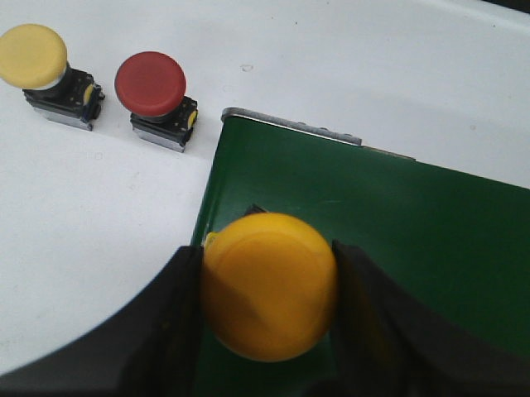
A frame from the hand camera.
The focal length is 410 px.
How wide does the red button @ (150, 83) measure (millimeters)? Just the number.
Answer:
37
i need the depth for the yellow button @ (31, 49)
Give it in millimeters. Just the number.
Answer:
222
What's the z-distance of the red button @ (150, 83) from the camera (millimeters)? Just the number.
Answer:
223
